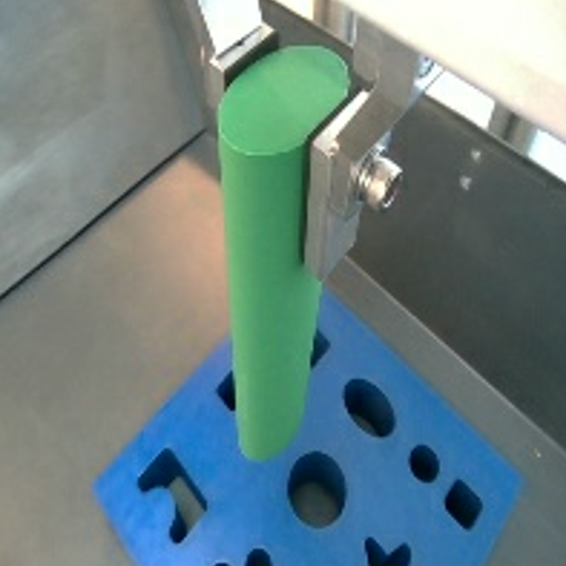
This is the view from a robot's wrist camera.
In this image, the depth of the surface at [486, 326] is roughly 0.41m.
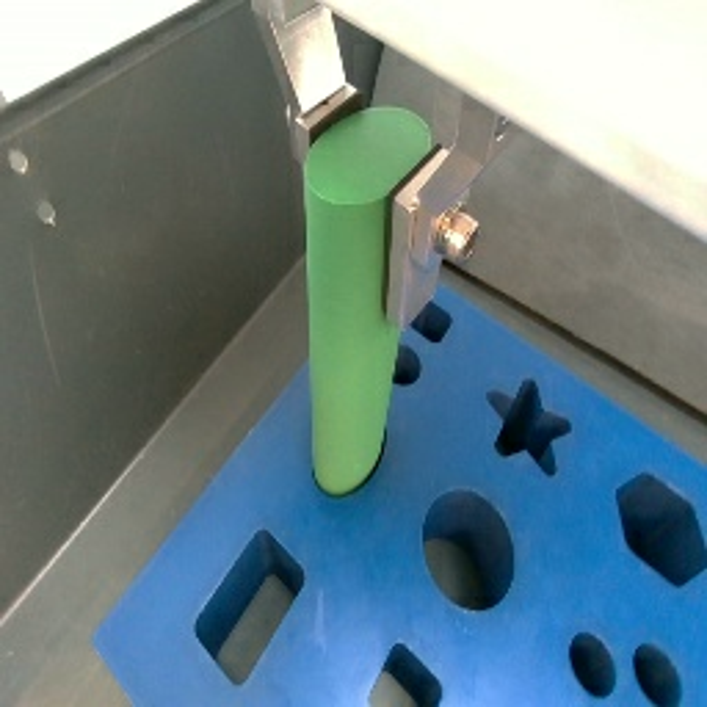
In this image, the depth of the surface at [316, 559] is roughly 0.19m.
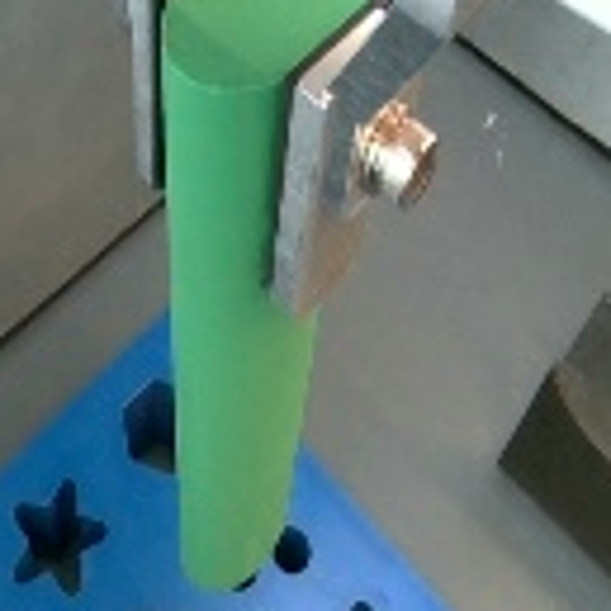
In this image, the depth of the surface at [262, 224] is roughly 0.14m.
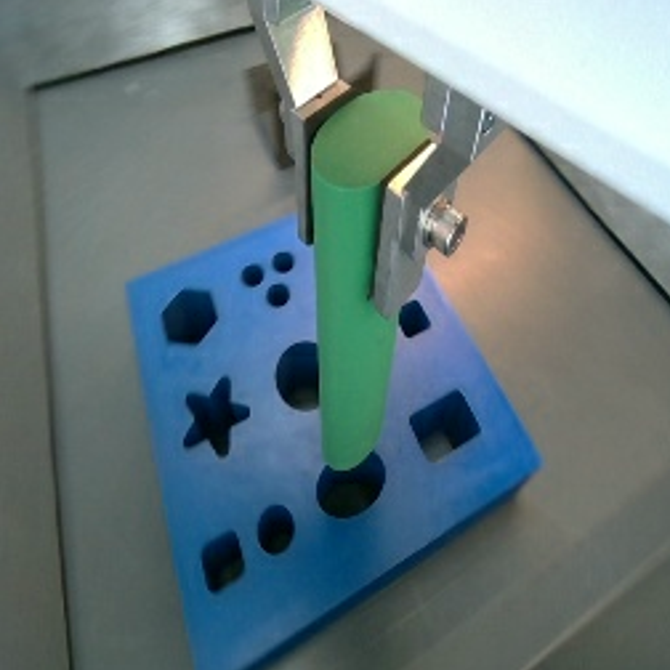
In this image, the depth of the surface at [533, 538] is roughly 0.30m.
